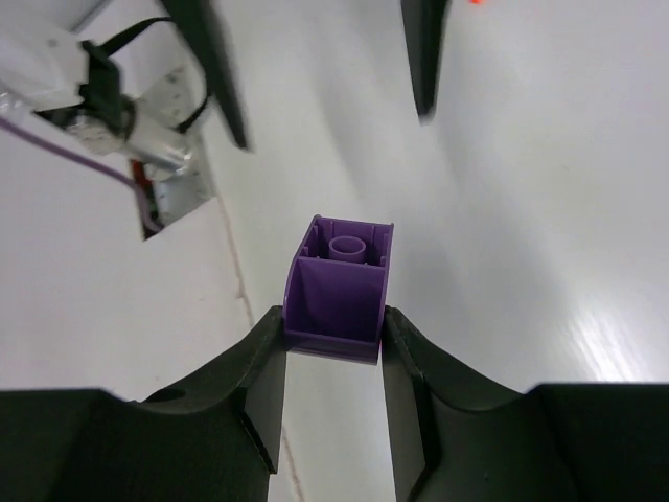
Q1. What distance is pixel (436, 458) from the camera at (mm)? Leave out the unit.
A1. 64

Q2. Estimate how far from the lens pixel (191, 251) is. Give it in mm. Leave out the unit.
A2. 488

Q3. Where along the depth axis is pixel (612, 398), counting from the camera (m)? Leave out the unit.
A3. 0.034

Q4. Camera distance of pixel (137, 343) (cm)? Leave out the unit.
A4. 51.0

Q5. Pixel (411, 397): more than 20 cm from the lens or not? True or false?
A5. false

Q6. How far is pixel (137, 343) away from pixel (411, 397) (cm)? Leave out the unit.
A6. 51.2

